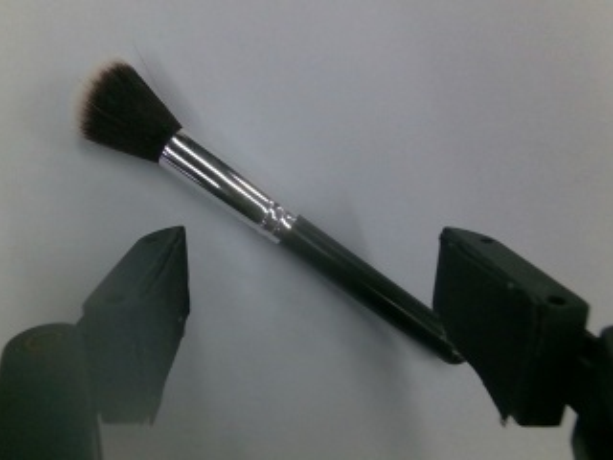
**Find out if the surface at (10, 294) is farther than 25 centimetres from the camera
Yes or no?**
no

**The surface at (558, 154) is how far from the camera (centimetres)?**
16

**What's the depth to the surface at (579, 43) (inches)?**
6

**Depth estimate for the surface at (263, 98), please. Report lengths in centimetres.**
14

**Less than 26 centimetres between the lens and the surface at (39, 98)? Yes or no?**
yes

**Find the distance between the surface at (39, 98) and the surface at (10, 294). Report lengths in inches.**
3

